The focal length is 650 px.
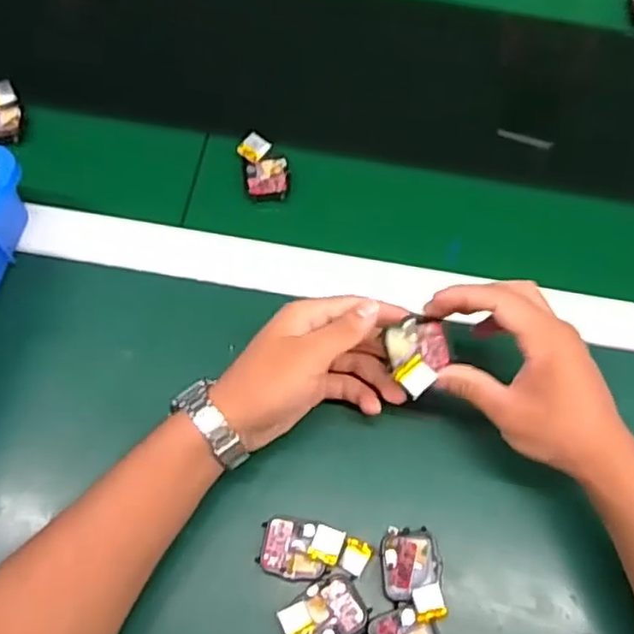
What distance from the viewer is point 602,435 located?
35.1cm

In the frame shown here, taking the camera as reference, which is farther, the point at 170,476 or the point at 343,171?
the point at 343,171

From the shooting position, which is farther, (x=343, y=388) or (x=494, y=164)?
(x=494, y=164)

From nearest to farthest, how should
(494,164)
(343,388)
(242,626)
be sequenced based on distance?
(242,626), (343,388), (494,164)

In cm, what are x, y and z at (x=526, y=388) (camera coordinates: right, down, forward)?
(12.2, 4.1, 36.5)

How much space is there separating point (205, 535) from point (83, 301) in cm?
19.8

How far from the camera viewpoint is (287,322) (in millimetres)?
404

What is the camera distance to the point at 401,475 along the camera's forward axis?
0.433 metres

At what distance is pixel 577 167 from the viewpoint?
3.491 feet

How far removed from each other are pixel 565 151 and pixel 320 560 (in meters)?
0.890

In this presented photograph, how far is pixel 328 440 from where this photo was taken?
44.0 cm

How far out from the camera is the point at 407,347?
411mm

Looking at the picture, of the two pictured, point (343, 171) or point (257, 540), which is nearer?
point (257, 540)

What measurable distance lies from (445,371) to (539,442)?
7.2 cm

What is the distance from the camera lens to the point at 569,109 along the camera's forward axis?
3.414 feet

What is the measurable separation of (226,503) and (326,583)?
0.273ft

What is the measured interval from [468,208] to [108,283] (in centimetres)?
28.2

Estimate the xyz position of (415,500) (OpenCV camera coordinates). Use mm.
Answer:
(67, 125, 427)

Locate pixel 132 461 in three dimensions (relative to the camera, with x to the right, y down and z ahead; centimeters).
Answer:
(-10.7, 8.5, 38.2)

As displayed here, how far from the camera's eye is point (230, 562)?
0.407m

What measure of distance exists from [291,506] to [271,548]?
3.0 cm

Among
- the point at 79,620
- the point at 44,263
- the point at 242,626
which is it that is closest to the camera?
the point at 79,620

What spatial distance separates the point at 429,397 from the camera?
1.457 feet
